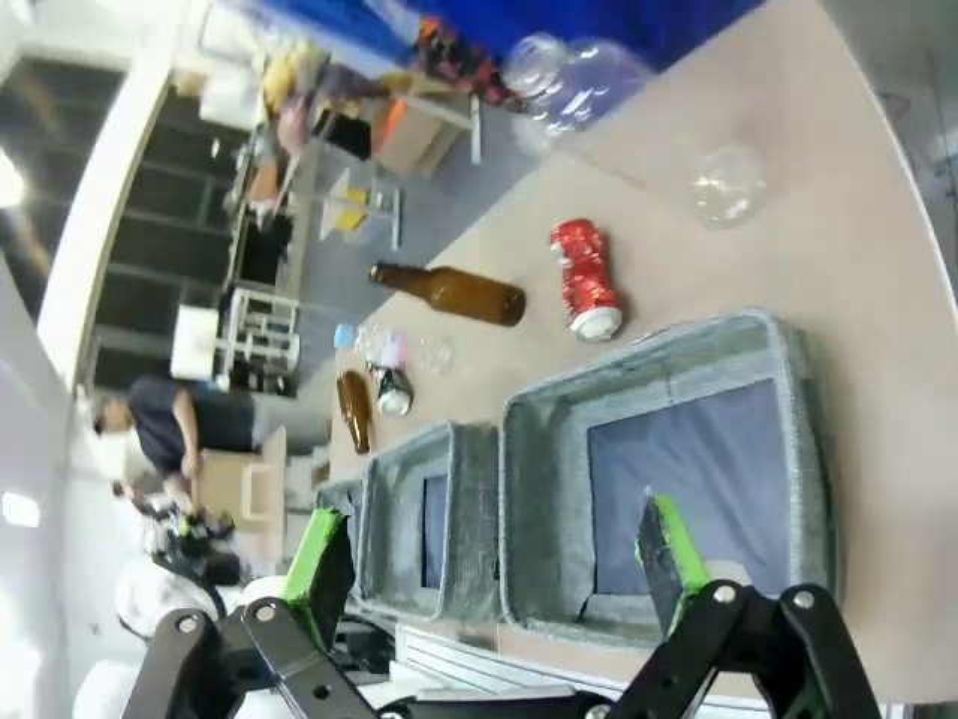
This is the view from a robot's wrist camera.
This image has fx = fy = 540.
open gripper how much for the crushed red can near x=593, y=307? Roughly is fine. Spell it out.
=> Forty-five millimetres.
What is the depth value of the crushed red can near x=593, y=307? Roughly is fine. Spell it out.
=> Four hundred ninety-five millimetres.
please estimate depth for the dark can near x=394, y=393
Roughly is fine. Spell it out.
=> Eight hundred ninety millimetres.
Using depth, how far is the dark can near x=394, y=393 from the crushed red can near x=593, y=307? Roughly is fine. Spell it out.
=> Four hundred seventy-six millimetres.
